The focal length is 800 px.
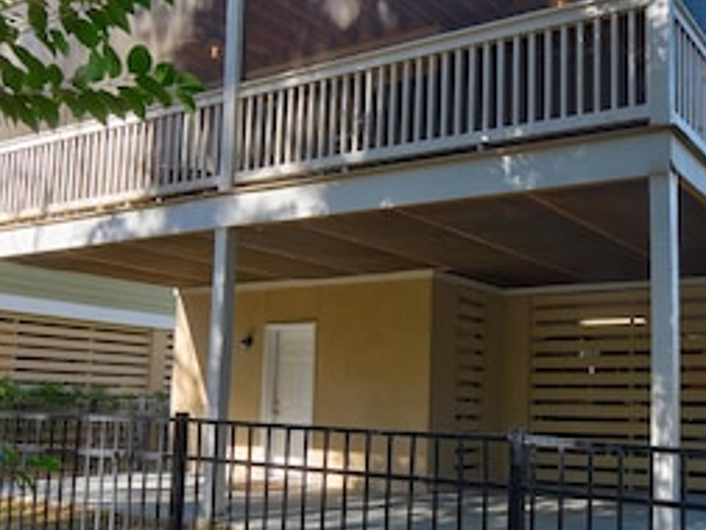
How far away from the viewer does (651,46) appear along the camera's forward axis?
5803mm

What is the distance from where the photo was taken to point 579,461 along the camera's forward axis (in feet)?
31.8

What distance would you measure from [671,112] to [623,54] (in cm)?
125

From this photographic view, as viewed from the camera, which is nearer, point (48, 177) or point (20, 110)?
point (20, 110)

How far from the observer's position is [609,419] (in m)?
10.2

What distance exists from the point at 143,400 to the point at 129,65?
1567 cm

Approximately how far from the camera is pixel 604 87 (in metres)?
6.88

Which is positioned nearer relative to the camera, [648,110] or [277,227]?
[648,110]

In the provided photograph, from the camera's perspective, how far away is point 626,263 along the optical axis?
9277 mm

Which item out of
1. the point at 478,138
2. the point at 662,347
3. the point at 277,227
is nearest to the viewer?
the point at 662,347

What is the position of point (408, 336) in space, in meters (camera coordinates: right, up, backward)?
(0.78, -0.93, -10.33)

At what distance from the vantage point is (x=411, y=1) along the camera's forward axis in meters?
8.73

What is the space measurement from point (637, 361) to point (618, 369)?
0.97 feet

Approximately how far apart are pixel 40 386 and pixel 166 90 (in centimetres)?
1495

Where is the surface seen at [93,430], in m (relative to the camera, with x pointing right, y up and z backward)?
(-1.75, -1.19, -6.02)

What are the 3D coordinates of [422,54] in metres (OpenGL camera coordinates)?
(0.68, 1.87, -7.33)

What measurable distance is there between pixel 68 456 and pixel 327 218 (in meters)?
3.47

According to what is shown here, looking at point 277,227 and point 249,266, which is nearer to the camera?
point 277,227

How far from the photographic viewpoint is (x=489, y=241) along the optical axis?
8.42m

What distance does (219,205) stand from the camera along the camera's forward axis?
28.3 feet

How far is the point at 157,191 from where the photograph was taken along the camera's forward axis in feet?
30.2

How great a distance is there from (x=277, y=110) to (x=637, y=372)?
18.3 ft

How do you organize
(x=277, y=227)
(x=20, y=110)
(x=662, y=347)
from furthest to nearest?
1. (x=277, y=227)
2. (x=662, y=347)
3. (x=20, y=110)
